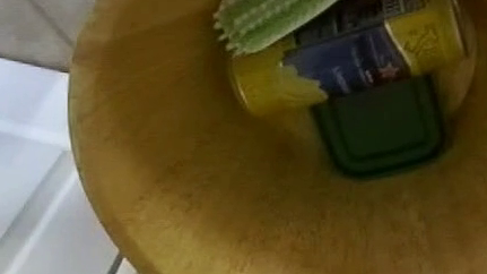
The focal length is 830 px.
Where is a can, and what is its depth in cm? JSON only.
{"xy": [387, 37], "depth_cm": 49.6}
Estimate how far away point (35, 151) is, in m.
1.310
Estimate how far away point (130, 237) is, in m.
0.506
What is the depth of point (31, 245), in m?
1.142
